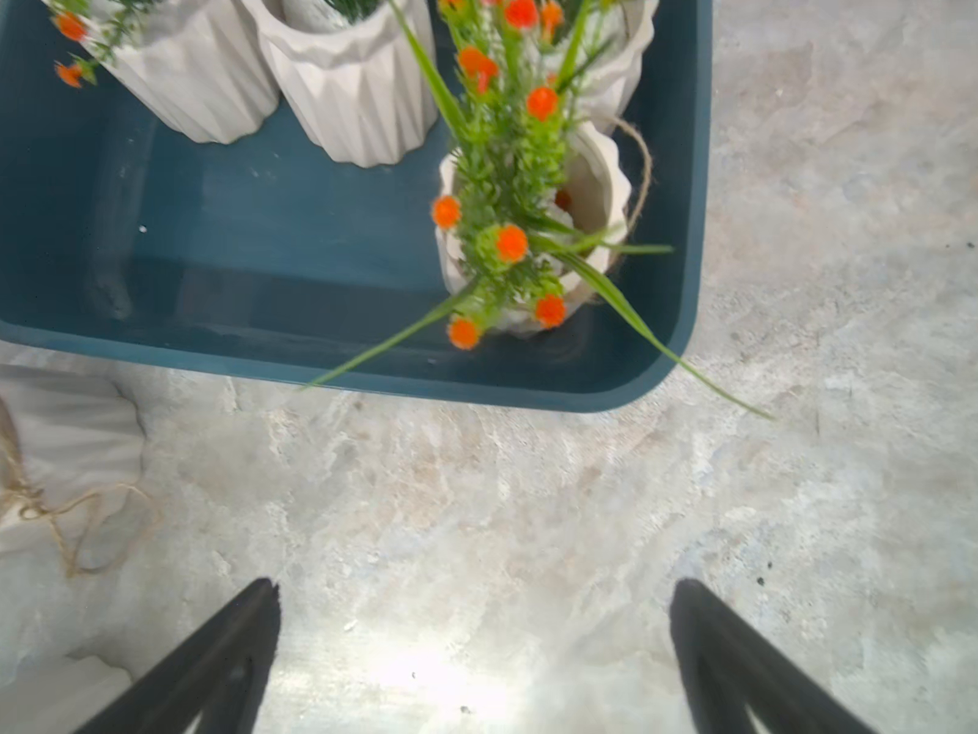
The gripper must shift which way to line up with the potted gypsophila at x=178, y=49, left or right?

left

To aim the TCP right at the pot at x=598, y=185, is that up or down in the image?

up

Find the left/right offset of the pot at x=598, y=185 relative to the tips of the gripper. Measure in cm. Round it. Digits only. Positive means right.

5

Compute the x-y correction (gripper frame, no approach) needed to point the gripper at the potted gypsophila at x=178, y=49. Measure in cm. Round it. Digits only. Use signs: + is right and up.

-15, 13

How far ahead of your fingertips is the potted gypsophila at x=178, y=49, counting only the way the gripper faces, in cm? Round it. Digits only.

18

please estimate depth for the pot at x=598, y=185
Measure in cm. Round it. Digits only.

19

